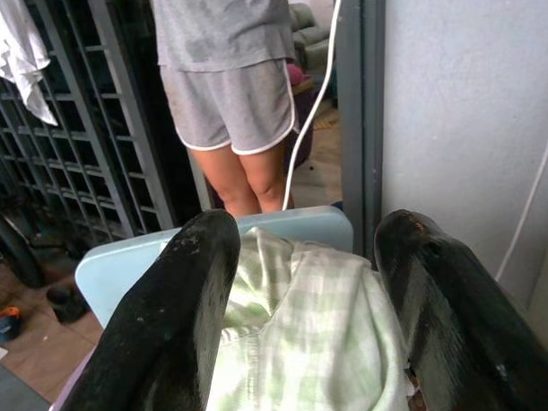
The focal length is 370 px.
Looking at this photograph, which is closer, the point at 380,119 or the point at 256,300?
the point at 256,300

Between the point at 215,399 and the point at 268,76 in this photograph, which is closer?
the point at 215,399

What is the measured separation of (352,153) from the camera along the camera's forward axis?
78.8cm

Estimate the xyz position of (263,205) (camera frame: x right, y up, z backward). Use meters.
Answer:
(-0.032, 0.000, -1.117)

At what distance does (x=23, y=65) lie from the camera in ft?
3.78

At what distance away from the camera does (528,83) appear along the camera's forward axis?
0.61 m

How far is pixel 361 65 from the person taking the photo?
0.70m

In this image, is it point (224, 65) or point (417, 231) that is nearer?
point (417, 231)

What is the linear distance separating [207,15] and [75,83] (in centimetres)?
57.6

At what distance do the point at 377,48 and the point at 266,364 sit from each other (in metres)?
0.64

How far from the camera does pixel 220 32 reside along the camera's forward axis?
32.11 inches

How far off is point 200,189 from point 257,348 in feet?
3.60

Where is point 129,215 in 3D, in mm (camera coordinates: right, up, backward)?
(-540, -37, -1374)

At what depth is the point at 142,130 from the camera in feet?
3.77

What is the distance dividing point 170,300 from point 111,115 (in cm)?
129.1

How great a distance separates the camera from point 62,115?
4.184ft

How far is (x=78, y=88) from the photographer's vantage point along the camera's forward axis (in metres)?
1.14

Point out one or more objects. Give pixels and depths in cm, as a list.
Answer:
- pale green checked cloth [305, 331]: 25.8 cm
